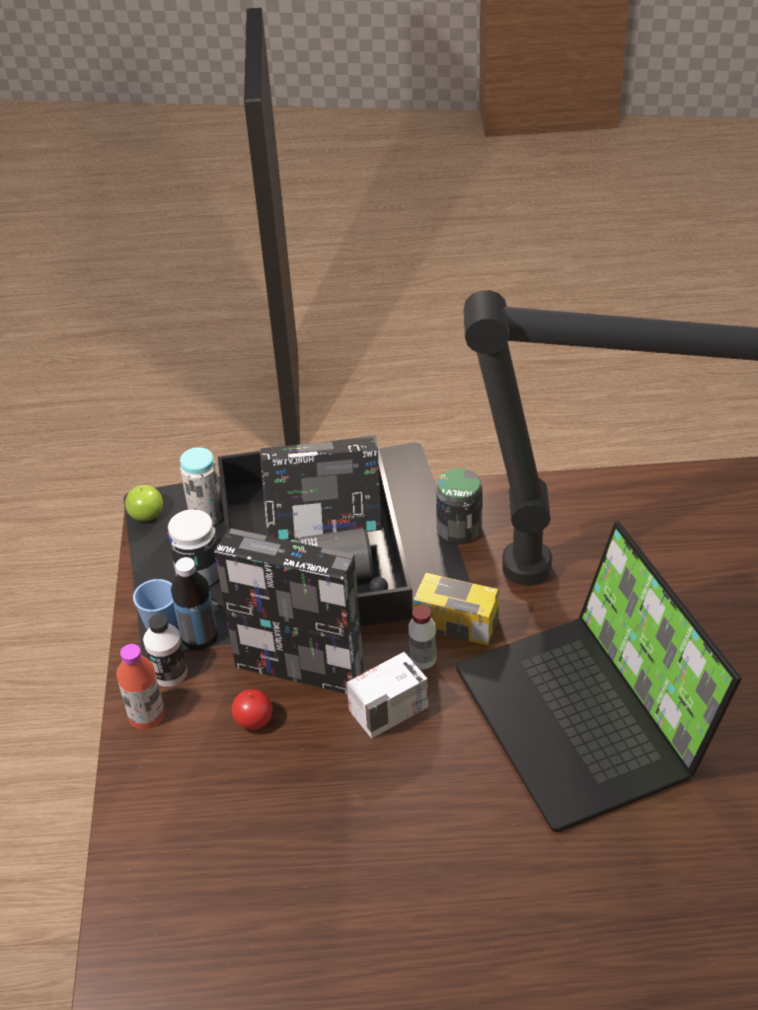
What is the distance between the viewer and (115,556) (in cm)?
359.7

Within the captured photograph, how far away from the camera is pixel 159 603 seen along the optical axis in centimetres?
241.2

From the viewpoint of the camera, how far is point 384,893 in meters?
2.035

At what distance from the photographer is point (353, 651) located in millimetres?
2244

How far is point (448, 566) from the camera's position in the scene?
8.179 feet

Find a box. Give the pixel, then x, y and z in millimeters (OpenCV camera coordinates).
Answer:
(321, 488), at (-100, -28, 2437)

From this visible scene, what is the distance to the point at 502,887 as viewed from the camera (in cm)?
203.3

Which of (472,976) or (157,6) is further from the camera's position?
(157,6)

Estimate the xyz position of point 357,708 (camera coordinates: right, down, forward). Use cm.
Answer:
(-3.4, 32.4, 222.9)

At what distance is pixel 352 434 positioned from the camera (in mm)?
3898

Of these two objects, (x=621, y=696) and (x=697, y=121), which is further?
(x=697, y=121)

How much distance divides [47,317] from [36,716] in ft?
5.141

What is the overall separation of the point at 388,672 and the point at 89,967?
628 millimetres

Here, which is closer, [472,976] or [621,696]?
[472,976]

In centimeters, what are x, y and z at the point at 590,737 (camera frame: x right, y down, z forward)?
(33.2, 36.5, 220.0)

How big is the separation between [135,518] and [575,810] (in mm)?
985

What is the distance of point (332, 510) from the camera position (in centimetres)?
245.6

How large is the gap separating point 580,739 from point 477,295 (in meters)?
0.710
